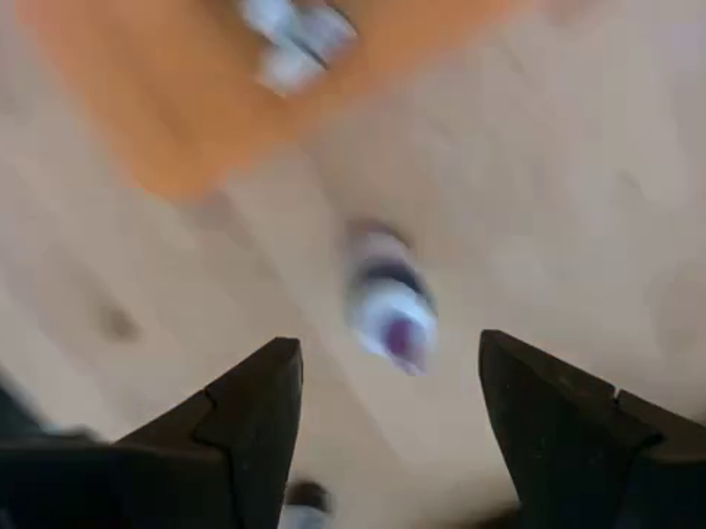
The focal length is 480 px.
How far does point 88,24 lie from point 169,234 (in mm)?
107

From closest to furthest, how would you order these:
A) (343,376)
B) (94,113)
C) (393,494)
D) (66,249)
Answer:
1. (94,113)
2. (66,249)
3. (343,376)
4. (393,494)

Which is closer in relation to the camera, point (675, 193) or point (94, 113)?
point (94, 113)

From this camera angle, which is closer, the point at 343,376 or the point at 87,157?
the point at 87,157

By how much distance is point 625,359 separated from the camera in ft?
1.00

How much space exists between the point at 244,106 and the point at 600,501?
22.5 cm

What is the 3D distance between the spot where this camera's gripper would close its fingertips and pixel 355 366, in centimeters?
19.2

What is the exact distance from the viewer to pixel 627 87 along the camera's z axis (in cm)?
24.8

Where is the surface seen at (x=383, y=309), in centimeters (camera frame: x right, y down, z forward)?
(1.6, 2.4, 25.6)

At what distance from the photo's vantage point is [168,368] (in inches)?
11.35

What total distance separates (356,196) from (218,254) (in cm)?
8.4

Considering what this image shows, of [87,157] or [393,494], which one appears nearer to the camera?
[87,157]

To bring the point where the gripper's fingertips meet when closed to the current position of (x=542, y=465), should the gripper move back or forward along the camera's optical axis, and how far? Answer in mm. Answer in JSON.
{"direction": "back", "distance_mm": 29}

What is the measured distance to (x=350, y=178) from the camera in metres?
0.26

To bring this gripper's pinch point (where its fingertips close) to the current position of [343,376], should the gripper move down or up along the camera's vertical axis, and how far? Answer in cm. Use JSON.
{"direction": "down", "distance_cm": 5.1}

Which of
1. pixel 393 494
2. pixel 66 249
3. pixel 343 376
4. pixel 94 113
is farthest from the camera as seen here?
pixel 393 494

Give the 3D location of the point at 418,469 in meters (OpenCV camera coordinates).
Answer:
(0.045, 0.140, 0.325)

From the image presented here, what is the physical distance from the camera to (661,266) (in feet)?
0.93

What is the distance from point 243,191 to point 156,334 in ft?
0.34

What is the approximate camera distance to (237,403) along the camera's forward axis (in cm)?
6.9

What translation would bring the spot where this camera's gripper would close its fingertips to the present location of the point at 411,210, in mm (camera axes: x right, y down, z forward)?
(23, -48, 155)

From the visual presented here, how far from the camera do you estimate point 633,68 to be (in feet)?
0.81

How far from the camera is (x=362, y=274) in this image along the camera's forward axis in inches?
10.80

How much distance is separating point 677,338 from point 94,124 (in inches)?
14.23

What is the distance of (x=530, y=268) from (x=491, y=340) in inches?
7.63

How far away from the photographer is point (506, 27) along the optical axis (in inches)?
9.28

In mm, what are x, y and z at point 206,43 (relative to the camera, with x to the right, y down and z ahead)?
(-71, -107, 229)
